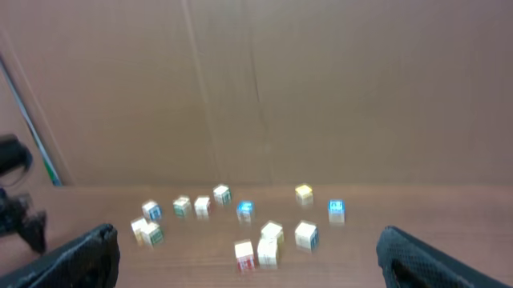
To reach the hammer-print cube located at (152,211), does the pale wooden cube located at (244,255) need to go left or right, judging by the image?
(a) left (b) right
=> a
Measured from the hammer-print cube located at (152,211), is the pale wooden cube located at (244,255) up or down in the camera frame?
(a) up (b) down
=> b
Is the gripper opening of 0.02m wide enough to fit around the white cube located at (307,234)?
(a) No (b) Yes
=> a
